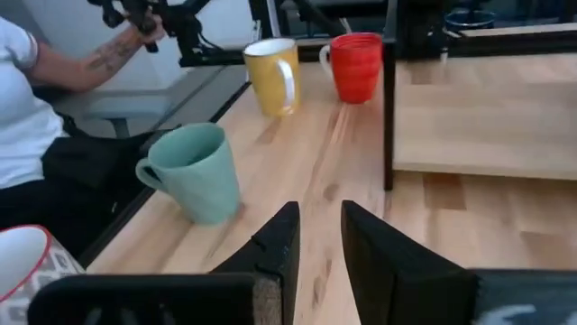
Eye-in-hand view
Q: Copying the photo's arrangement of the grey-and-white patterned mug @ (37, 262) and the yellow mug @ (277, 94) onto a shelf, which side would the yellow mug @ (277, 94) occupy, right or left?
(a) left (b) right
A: (b)
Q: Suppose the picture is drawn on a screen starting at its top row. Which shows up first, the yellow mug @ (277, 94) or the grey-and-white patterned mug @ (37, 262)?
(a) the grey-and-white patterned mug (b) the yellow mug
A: (b)
